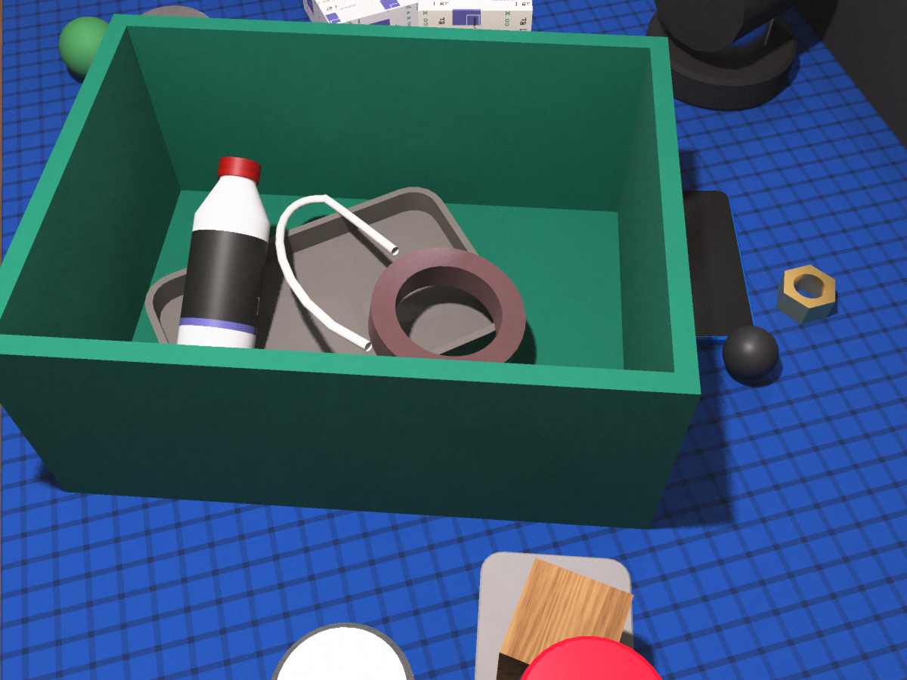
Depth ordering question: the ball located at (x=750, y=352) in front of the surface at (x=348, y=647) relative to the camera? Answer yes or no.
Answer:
No
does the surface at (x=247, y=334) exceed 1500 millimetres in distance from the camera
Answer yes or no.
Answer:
No
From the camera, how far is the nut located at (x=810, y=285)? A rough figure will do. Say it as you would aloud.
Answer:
Seven hundred fifty-five millimetres
